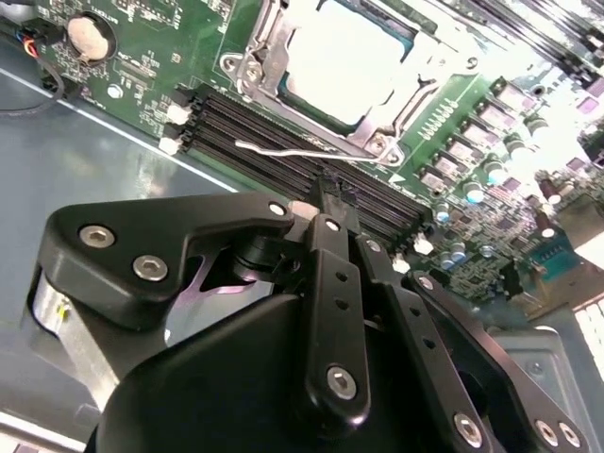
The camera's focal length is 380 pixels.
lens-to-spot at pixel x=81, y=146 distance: 191 millimeters
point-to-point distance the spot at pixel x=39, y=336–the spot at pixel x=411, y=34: 161 millimeters
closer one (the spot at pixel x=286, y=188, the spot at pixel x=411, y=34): the spot at pixel x=411, y=34
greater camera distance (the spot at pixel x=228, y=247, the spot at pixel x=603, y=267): the spot at pixel x=603, y=267
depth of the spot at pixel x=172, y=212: 88 millimeters
